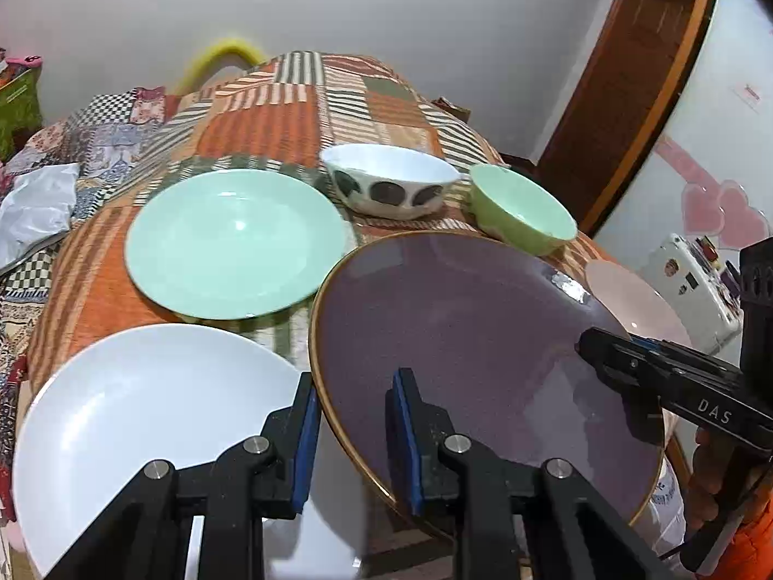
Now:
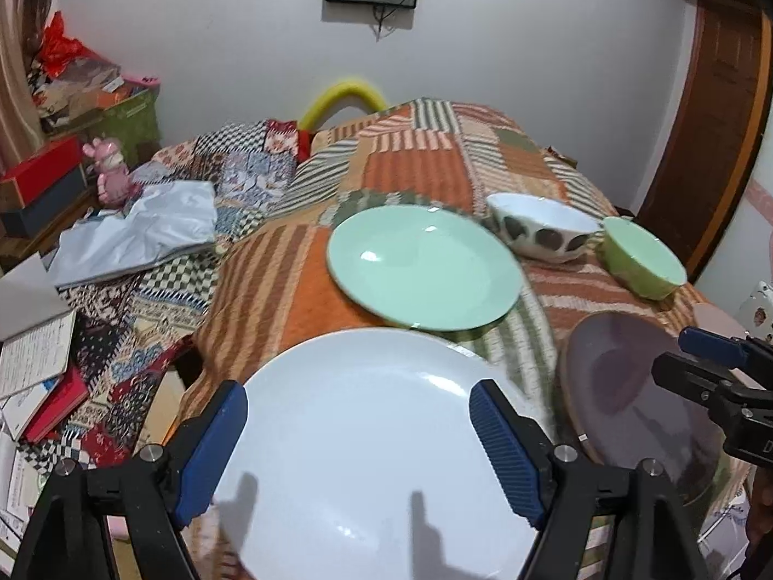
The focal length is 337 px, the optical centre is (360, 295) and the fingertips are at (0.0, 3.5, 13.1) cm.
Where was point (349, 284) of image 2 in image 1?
[139, 274]
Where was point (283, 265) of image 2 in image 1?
[87, 257]
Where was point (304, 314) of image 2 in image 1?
[95, 315]
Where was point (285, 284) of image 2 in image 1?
[83, 281]
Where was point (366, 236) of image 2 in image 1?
[175, 211]
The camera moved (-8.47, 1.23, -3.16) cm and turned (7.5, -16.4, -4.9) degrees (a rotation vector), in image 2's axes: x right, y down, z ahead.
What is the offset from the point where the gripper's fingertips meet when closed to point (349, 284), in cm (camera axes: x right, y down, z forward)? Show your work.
Same point in image 1: (139, 274)
Lens distortion: too large to triangulate
Estimated depth ≈ 27.3 cm
Right of the camera = (x - centre x) × depth / focal length = (349 - 360) × 27.3 / 337 = -0.9 cm
Down from the camera = (y - centre y) × depth / focal length = (284 - 295) × 27.3 / 337 = -0.9 cm
Offset = (right, down, depth) - fingertips = (-0.9, -0.9, 27.3) - (0.0, 3.5, 13.1) = (-0.9, -4.4, 14.2) cm
Between the fingers? no
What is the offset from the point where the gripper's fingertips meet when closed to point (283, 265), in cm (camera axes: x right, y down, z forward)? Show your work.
Same point in image 1: (87, 257)
Lens distortion: too large to triangulate
Estimated depth ≈ 29.7 cm
Right of the camera ≈ -6.9 cm
Down from the camera ≈ -2.8 cm
Offset = (right, down, depth) - fingertips = (-6.9, -2.8, 29.7) - (0.0, 3.5, 13.1) = (-6.9, -6.3, 16.6) cm
Between the fingers? no
